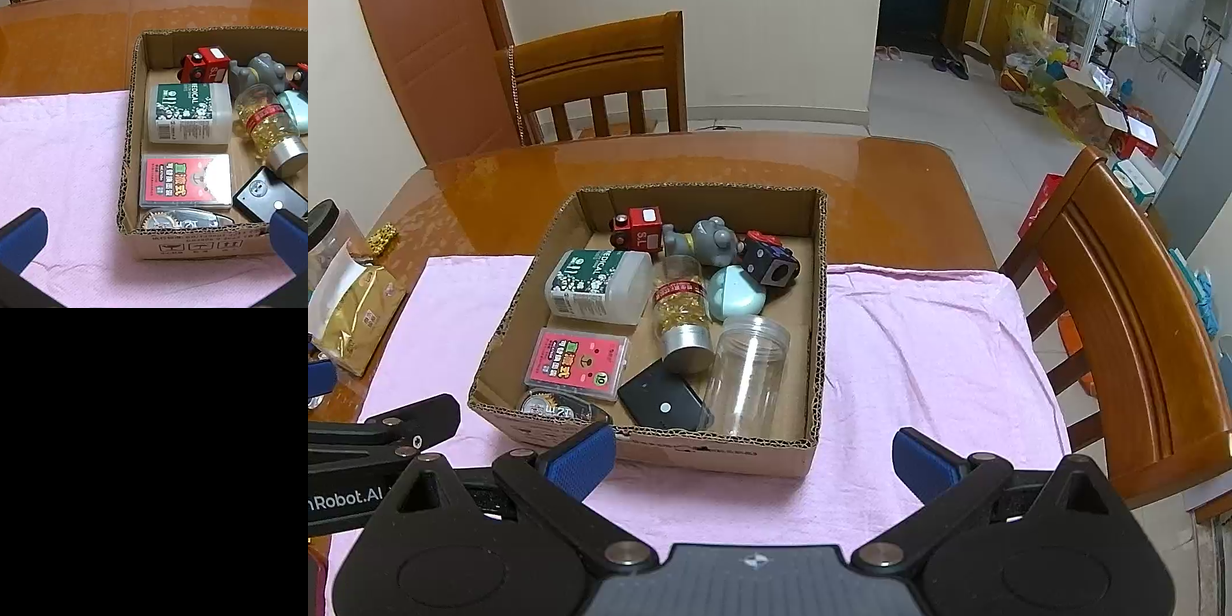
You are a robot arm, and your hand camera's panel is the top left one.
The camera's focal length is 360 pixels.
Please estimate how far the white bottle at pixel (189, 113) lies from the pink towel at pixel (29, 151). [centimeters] 19.7 centimeters.
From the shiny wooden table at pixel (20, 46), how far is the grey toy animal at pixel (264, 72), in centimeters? 37.6 centimeters.
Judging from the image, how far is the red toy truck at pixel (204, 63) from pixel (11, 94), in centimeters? 27.1 centimeters.
